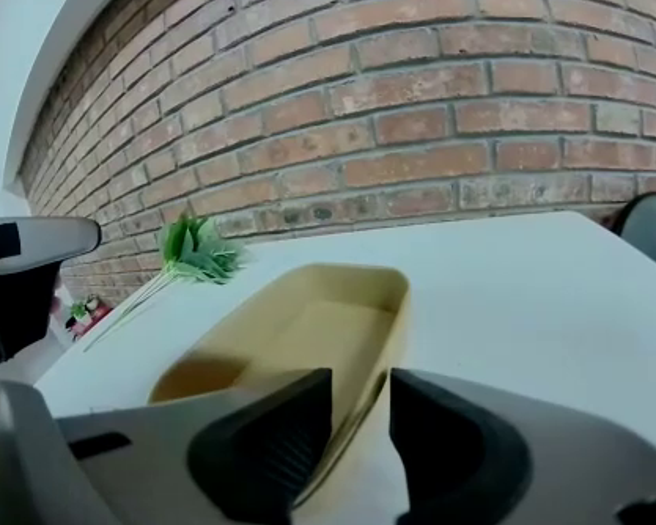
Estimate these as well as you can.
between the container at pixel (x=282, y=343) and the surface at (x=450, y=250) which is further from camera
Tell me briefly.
The surface at (x=450, y=250), by depth.
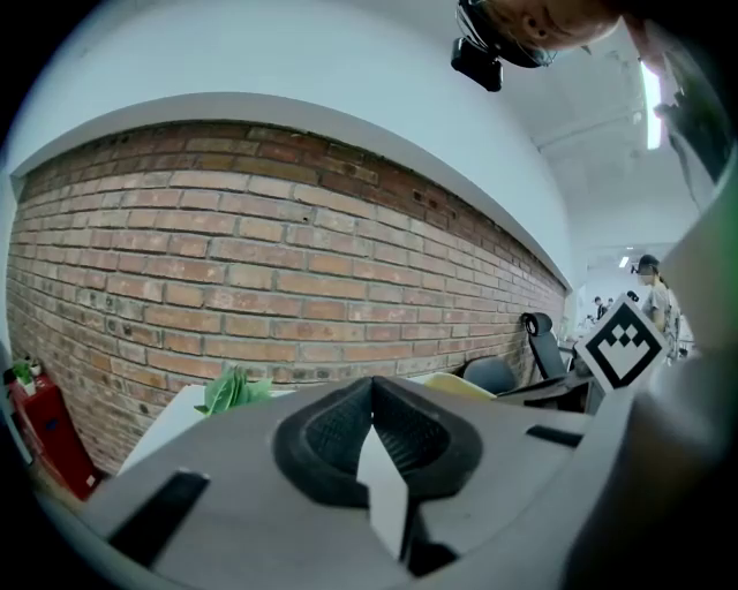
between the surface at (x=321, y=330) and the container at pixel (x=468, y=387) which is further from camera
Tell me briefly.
The surface at (x=321, y=330), by depth.
